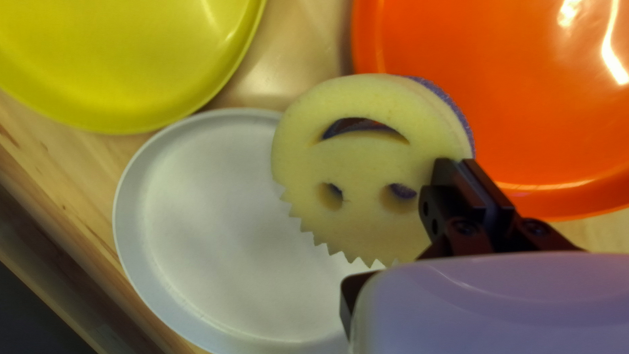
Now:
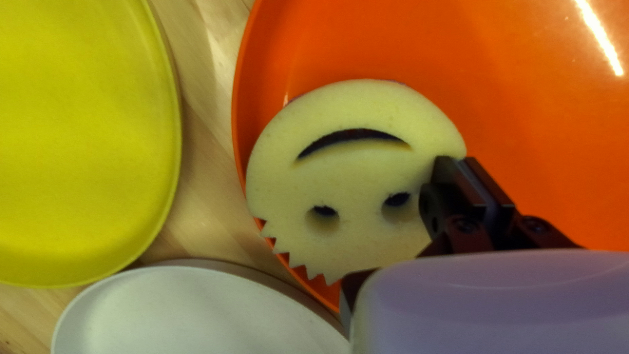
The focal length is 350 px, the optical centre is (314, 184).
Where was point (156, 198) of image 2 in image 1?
[226, 50]
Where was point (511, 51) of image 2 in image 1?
out of view
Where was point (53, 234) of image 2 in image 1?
[123, 88]
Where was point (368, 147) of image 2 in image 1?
moved
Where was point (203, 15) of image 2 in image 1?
out of view
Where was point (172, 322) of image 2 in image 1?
[224, 184]
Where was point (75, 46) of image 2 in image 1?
out of view
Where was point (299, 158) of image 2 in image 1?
moved
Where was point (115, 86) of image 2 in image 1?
out of view
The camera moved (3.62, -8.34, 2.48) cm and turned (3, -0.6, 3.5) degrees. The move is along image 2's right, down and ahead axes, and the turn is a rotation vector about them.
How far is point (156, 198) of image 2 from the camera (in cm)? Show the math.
Match in image 1: (226, 50)
Lens distortion: small
With the camera's turn undone = (226, 50) rotated by (-3, 0.6, -3.5) degrees = (224, 76)
Disparity in y = 76 − 198 = -122 px
Pixels from centre = 76 − 184 = -108 px
Depth = (focal length × move down − pixels from centre × move ahead) ÷ disparity = (350 × (-8.34) − (-108) × 2.48) ÷ (-122) = (-2919 − (-267.84)) ÷ (-122) = -2651.16 ÷ (-122) = 21.7 cm
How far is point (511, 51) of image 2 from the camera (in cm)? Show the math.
Match in image 1: out of view, so can't triangulate
Estimated depth ≈ 16.4 cm
